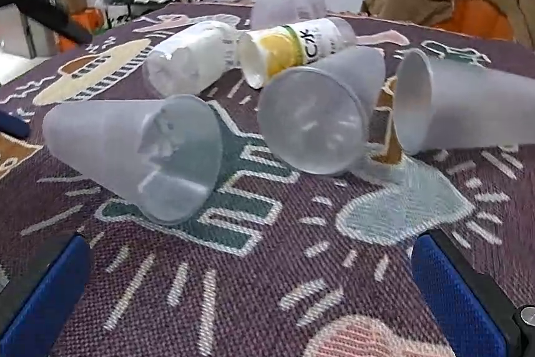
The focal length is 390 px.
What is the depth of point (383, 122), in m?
0.352
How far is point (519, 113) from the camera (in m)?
0.273
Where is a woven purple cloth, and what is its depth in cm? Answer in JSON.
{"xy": [253, 352], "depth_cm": 17.6}
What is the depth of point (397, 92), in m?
0.334
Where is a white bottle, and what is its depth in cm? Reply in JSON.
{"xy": [187, 62], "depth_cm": 39.2}
